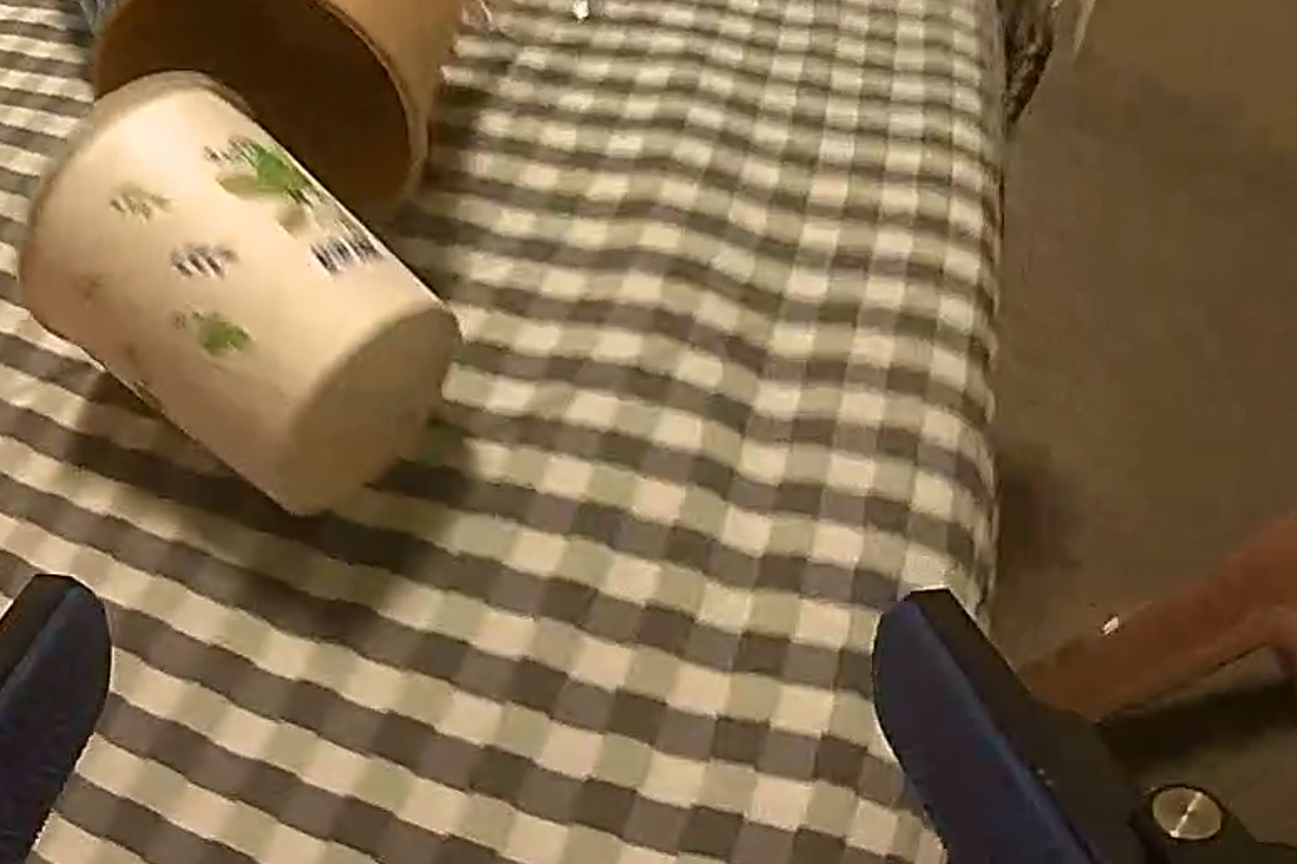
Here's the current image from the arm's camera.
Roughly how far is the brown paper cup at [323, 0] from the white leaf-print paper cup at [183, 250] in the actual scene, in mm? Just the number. 65
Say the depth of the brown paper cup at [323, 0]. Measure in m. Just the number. 0.215
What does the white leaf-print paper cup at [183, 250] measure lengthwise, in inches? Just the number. 3.8
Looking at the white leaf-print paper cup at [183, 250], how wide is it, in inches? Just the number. 2.1
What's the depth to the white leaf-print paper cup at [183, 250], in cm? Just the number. 19.1
